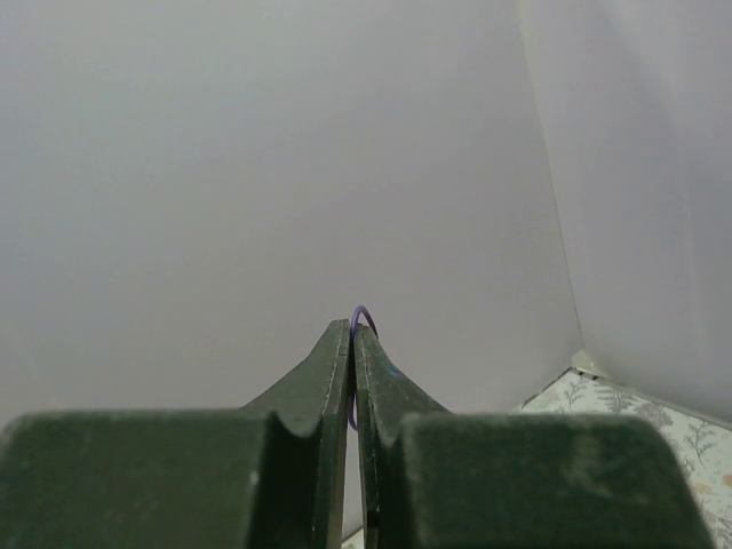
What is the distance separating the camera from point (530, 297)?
32.23 inches

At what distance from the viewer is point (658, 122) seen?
592mm

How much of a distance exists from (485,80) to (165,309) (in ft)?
1.887

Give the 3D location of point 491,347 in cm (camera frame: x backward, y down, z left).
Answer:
(-79.0, 12.1, -23.7)

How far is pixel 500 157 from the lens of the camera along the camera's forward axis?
2.415 ft

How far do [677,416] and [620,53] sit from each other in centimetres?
54.4

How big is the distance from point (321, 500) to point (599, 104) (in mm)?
749

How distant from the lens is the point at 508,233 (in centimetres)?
76.9

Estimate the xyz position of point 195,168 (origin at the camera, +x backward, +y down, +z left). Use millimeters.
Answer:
(-524, -129, 190)

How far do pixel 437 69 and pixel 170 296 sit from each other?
487mm

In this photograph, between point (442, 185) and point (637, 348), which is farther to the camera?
point (637, 348)

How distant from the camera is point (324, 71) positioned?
576 millimetres

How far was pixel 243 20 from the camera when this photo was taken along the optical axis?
523mm

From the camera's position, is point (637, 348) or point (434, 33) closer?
point (434, 33)

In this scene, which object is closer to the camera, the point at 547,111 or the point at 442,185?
the point at 442,185

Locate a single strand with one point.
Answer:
(360, 308)

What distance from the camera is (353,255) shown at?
63.9cm

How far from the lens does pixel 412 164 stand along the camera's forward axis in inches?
25.95
